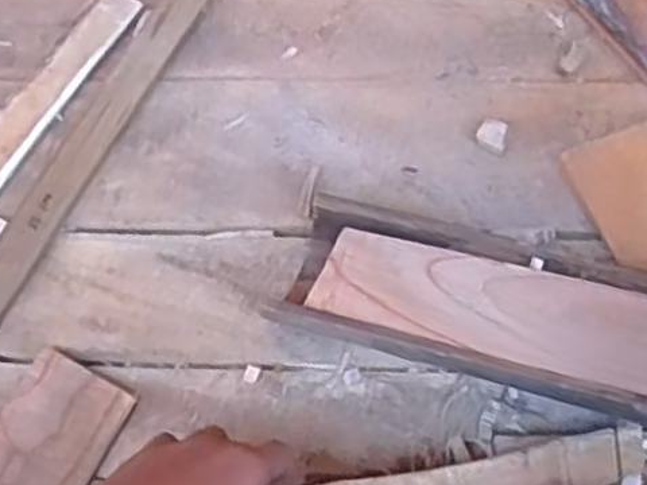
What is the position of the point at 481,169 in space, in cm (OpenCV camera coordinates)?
(11.3, -5.3, 62.6)

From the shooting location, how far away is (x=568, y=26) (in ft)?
2.156

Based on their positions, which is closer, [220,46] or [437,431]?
[437,431]

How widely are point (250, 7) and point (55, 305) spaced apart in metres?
0.268

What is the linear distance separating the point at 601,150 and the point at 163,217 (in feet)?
1.028

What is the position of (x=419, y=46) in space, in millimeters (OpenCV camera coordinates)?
(75, -152, 675)

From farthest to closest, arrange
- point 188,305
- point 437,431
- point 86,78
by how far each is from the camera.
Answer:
point 86,78, point 188,305, point 437,431

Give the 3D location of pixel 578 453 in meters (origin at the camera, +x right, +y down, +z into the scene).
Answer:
(0.147, 0.120, 0.515)

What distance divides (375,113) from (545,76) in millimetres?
130

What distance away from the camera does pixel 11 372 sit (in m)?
0.622

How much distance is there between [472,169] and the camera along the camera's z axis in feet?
2.059

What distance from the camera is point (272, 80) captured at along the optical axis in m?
0.681

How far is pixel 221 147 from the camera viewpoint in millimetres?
664

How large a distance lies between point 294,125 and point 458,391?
0.228 m

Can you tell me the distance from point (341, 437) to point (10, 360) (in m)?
0.232

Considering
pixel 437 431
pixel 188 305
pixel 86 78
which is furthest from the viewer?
pixel 86 78

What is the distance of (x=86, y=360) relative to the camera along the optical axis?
618mm

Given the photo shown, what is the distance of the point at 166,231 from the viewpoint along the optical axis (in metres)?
0.650

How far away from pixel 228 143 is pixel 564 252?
26.0 cm

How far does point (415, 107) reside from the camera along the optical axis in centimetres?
65.4

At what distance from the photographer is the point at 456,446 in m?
0.560

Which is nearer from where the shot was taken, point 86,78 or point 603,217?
point 603,217
